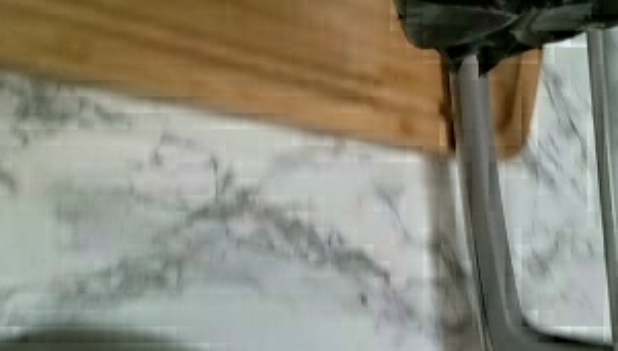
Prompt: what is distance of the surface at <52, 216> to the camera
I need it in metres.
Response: 0.210

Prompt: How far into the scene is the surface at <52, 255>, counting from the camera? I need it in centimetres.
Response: 21.0

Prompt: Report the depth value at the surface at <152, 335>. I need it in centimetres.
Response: 22.6

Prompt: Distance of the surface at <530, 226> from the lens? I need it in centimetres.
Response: 33.7

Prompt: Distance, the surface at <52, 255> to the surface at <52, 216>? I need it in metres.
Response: 0.012

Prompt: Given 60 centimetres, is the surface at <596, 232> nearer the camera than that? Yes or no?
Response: Yes.

